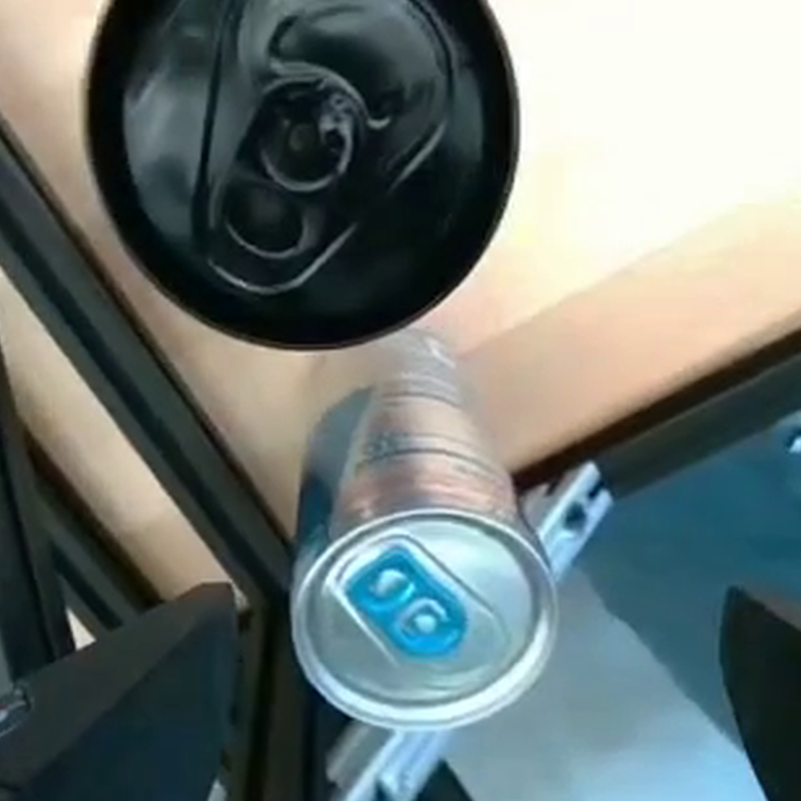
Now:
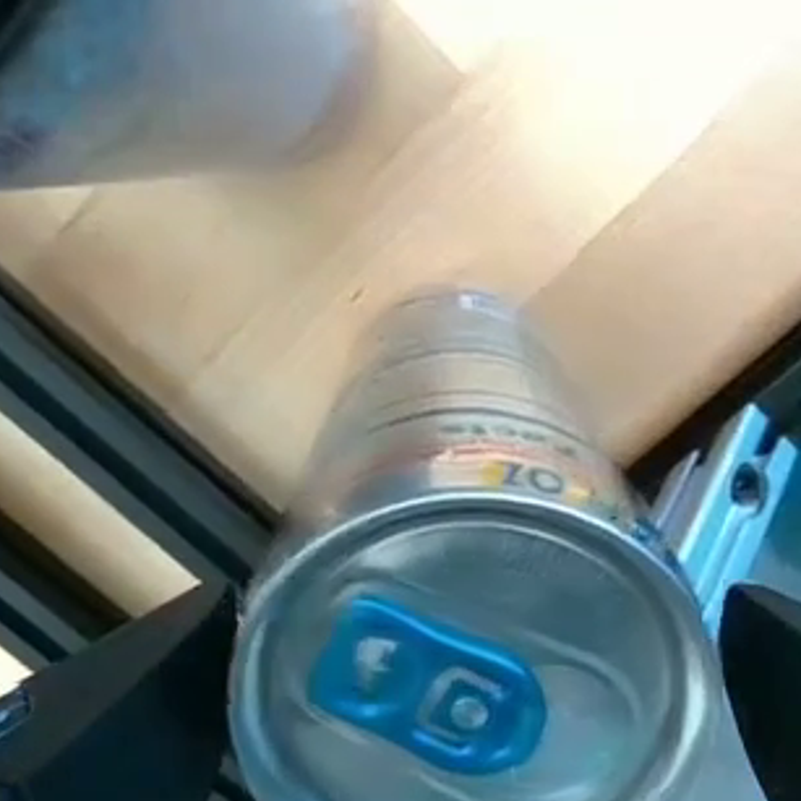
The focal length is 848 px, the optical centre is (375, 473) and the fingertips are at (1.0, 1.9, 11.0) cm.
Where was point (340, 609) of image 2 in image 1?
[379, 552]
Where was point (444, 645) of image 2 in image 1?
[424, 582]
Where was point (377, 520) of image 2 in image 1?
[403, 517]
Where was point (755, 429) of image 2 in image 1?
[591, 478]
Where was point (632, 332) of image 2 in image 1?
[526, 392]
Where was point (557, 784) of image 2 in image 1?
[457, 670]
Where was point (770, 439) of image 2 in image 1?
[597, 488]
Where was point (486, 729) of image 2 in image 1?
[431, 634]
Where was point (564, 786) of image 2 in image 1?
[460, 672]
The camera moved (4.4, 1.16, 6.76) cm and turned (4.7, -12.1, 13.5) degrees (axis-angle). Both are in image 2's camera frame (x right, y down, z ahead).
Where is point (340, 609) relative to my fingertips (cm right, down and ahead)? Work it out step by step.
In image 1: (379, 552)
Lens distortion: small
Corrected for the turn = (379, 552) rotated by (-4.7, 12.1, -13.5) degrees = (588, 601)
Shift in x = 588 − 340 = 248 px
Pixels from centre = 588 − 375 = 213 px
Depth = (focal length × move right − pixels from centre × move ahead) ÷ shift = (848 × 4.4 − 213 × 6.76) ÷ 248 = (3731.2 − 1439.88) ÷ 248 = 2291.32 ÷ 248 = 9.2 cm
Right of the camera = (x − centre x) × depth ÷ focal length = (340 − 375) × 9.2 ÷ 848 = -0.4 cm
Down from the camera = (y − centre y) × depth ÷ focal length = (609 − 473) × 9.2 ÷ 848 = 1.5 cm
From the fingertips = (right, down, depth) − fingertips = (-0.4, 1.5, 9.2) − (1.0, 1.9, 11.0) = (-1.4, -0.4, -1.8) cm
Between the fingers? yes
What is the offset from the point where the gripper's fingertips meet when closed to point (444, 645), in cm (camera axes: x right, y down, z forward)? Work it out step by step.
In image 1: (424, 582)
Lens distortion: small
Corrected for the turn = (424, 582) rotated by (-4.7, 12.1, -13.5) degrees = (643, 622)
Shift in x = 643 − 444 = 199 px
Pixels from centre = 643 − 375 = 268 px
Depth = (focal length × move right − pixels from centre × move ahead) ÷ shift = (848 × 4.4 − 268 × 6.76) ÷ 199 = (3731.2 − 1811.68) ÷ 199 = 1919.52 ÷ 199 = 9.6 cm
Right of the camera = (x − centre x) × depth ÷ focal length = (444 − 375) × 9.6 ÷ 848 = 0.8 cm
Down from the camera = (y − centre y) × depth ÷ focal length = (645 − 473) × 9.6 ÷ 848 = 1.9 cm
From the fingertips = (right, down, depth) − fingertips = (0.8, 1.9, 9.6) − (1.0, 1.9, 11.0) = (-0.2, 0.0, -1.4) cm
Between the fingers? yes
